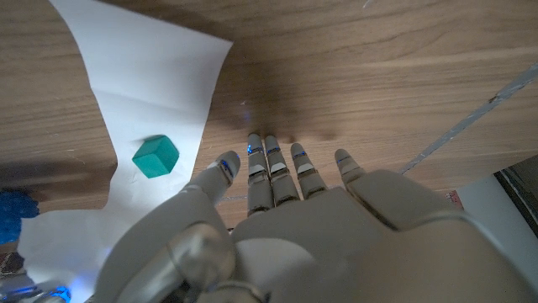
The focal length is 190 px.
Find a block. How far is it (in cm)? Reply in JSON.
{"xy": [155, 157], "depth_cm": 15.9}
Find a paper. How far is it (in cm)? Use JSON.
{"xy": [151, 80], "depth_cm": 12.7}
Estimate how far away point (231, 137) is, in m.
0.19
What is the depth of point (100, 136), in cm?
16.6
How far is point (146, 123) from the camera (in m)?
0.16
